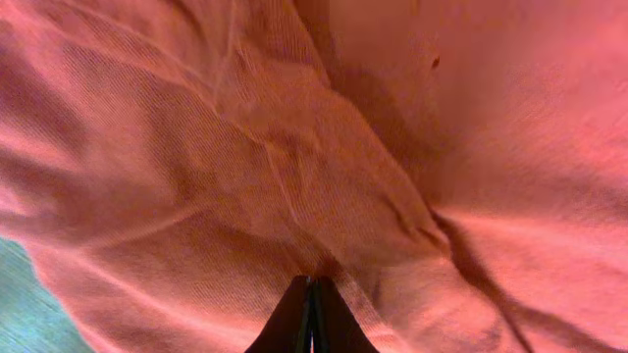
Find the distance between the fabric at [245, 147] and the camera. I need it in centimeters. 9.1 centimeters
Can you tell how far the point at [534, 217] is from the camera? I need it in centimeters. 7.9 centimeters
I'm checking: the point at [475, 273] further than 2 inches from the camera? Yep
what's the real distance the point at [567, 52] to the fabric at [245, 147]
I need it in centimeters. 8.1 centimeters
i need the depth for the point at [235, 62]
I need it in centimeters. 8.1 centimeters
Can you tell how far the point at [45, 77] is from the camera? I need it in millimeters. 95 millimeters
